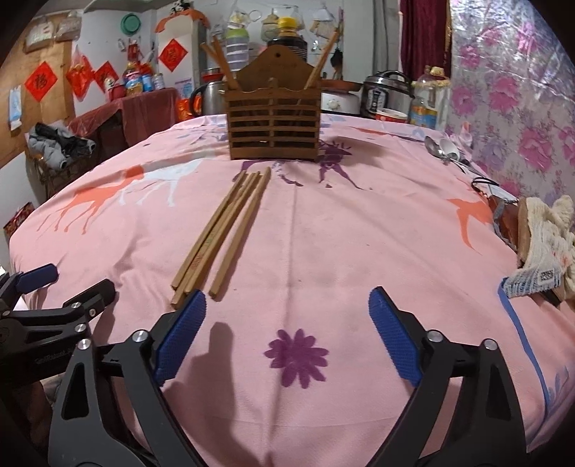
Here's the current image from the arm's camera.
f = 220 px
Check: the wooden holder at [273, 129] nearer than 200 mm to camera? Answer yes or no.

no

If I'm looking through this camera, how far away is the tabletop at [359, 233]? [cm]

About 18.4 cm from the camera.

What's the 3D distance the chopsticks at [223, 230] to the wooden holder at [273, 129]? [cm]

Just about 19.6 cm.

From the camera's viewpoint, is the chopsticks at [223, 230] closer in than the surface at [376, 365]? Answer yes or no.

no

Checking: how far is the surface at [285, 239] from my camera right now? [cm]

The depth is 18.1 cm.

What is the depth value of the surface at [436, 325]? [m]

Looks like 0.109 m.

